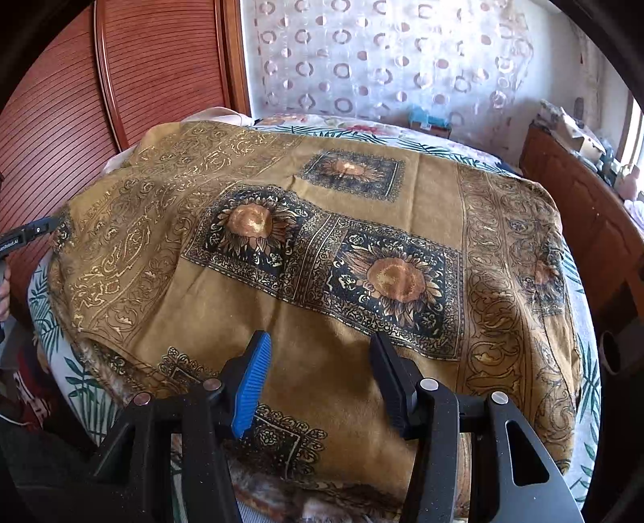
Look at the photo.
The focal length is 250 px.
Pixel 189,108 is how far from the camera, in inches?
32.1 inches.
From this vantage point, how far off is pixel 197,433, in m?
0.052 meters.
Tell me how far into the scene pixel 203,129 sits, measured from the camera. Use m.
0.301 meters.
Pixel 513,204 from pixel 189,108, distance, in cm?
121.1 centimeters.
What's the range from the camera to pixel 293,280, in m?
0.144 meters.
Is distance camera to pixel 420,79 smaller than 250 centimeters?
Yes.
